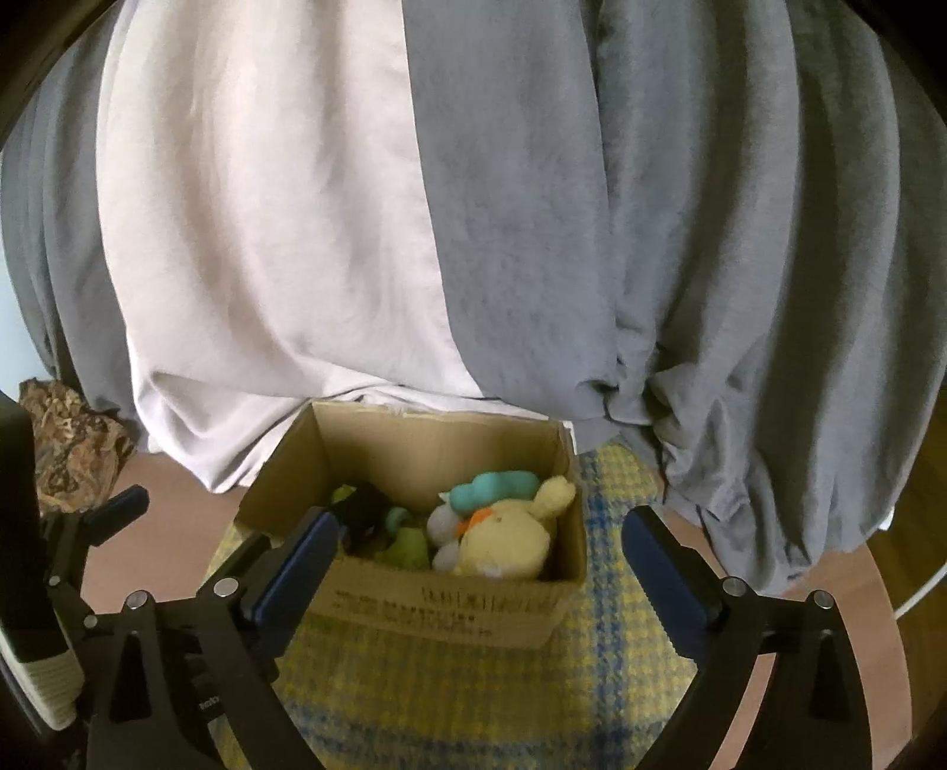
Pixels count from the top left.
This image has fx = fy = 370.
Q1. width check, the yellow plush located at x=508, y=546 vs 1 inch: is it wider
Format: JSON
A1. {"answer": true}

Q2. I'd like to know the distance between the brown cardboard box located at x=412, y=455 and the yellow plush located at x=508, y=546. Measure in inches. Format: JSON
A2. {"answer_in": 6.1}

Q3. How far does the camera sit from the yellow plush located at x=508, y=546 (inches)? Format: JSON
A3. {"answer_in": 7.8}

